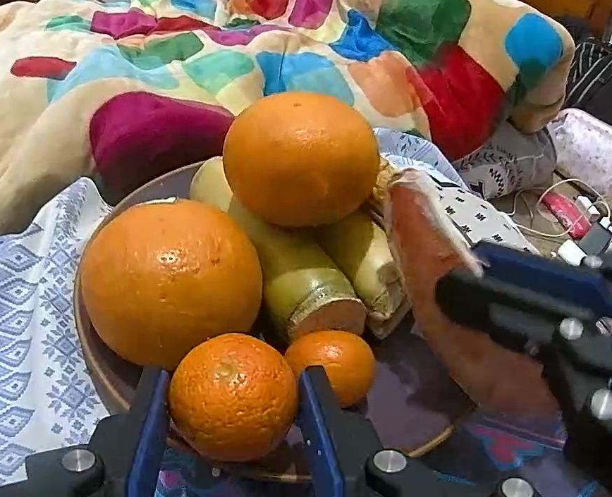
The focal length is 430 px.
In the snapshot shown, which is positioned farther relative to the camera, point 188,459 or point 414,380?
point 414,380

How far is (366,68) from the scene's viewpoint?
0.54 meters

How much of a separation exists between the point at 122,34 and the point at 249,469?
793 millimetres

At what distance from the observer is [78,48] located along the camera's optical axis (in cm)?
53.7

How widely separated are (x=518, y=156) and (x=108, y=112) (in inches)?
23.84

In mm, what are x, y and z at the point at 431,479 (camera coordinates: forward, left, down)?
(72, -26, 43)

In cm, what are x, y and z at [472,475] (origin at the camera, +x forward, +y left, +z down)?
(15.0, -7.1, 8.9)

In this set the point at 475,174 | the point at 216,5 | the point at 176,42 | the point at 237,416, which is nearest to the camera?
the point at 237,416

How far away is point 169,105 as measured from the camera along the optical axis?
0.36m

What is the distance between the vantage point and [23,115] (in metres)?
0.36

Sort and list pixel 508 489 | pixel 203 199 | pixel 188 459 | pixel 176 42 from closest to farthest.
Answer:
1. pixel 508 489
2. pixel 188 459
3. pixel 203 199
4. pixel 176 42

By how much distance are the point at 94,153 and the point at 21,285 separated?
19.8 centimetres

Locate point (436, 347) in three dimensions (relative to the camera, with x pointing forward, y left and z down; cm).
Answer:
(15.0, -4.8, 3.5)

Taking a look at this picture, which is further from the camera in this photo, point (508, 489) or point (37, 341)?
point (37, 341)

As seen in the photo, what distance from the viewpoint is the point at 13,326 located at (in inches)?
6.36

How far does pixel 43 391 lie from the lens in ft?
0.45

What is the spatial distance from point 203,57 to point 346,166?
0.43 m

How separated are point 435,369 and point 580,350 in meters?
0.09

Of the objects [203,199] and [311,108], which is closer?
[311,108]

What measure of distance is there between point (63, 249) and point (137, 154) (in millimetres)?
178

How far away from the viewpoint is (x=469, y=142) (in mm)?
551

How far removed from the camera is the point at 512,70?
51.1 cm

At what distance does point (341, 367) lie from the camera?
0.14m
